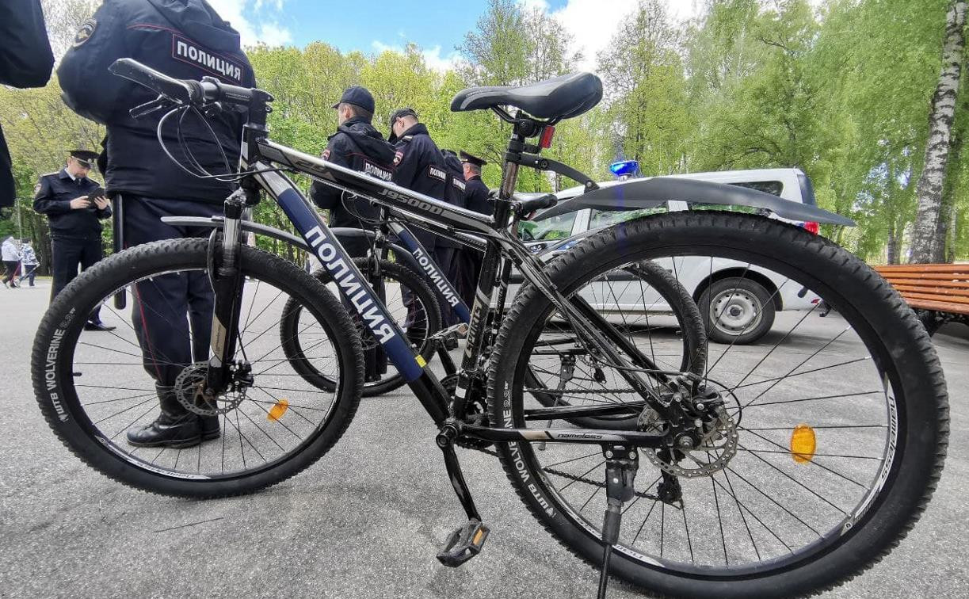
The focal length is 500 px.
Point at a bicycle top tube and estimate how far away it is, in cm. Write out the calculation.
Position in the image: (375, 189)
Endpoints: (257, 146), (494, 230)
Apparent size = √((494 − 257)² + (230 − 146)²) = 251 px
Physical size ≈ 55.2 cm
Distance from the camera = focal length × physical size ÷ apparent size = 500 × 55.2 ÷ 251 = 110.0 cm
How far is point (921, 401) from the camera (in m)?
0.81
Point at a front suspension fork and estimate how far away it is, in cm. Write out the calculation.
Position in the image: (225, 294)
Endpoints: (217, 393), (237, 191)
Apparent size = √((237 − 217)² + (393 − 191)²) = 203 px
Physical size ≈ 48.2 cm
Distance from the camera = focal length × physical size ÷ apparent size = 500 × 48.2 ÷ 203 = 118.7 cm
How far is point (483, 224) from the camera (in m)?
1.08
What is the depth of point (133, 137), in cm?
137.2
